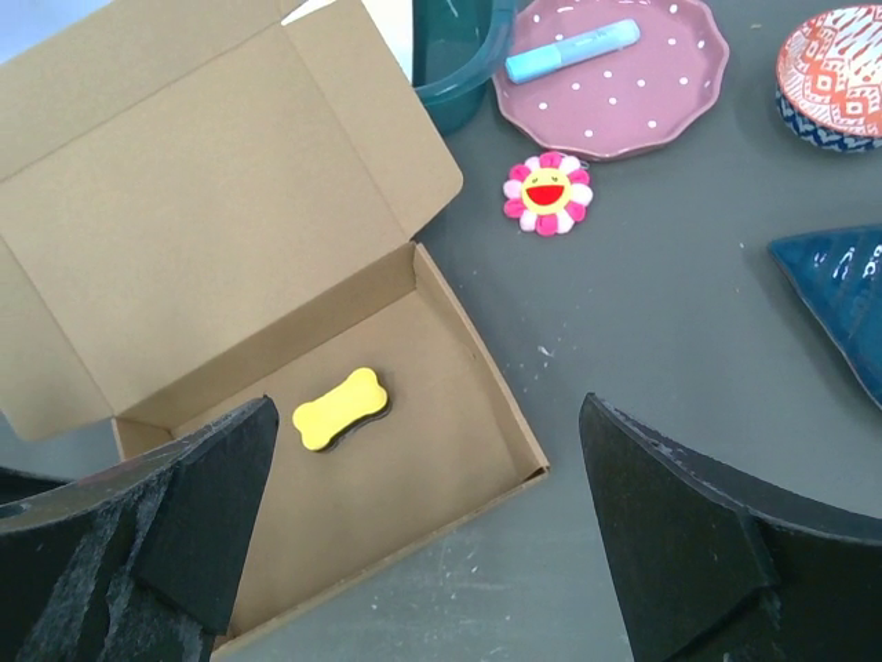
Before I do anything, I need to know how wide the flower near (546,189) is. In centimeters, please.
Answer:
I'd say 6.9 cm.
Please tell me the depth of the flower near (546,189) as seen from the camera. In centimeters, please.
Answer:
Depth: 43.6 cm.
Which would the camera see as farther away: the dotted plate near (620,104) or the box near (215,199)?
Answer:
The dotted plate.
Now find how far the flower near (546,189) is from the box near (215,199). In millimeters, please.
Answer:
approx 252 mm
